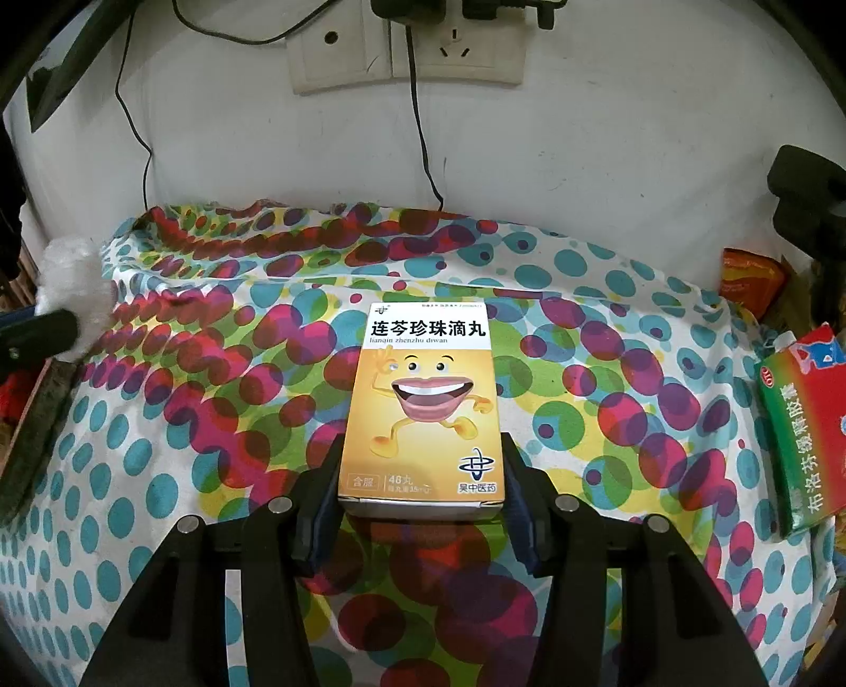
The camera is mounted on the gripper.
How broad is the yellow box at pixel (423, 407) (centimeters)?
Just about 4.9 cm.
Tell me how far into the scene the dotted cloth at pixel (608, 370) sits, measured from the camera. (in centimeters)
Roughly 14.7 cm.
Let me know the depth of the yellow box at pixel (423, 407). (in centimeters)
Roughly 10.6 cm.
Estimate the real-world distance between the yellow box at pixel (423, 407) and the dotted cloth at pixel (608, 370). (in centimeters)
I get 10.4 cm.
